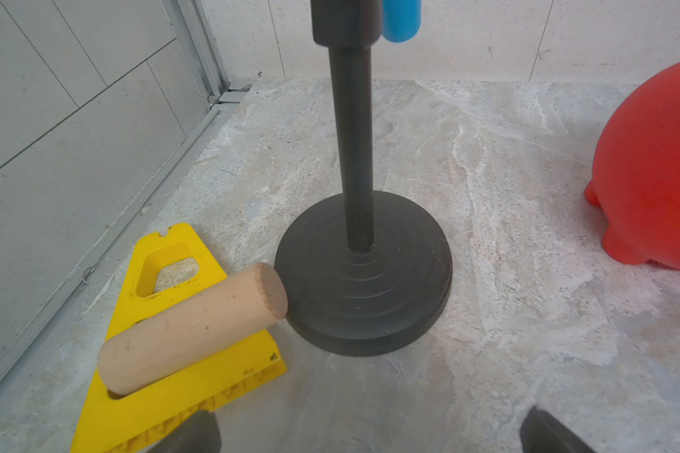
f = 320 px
> If the picture stays fixed, which way must the frame move to put the yellow triangular toy in the centre, left or right?
left
> To push the wooden handle out of the shot without it ever being centred, should the camera turn left or right?
right
> To shove the yellow triangular toy toward the middle of the image, which side of it do you press on, left or right?
left
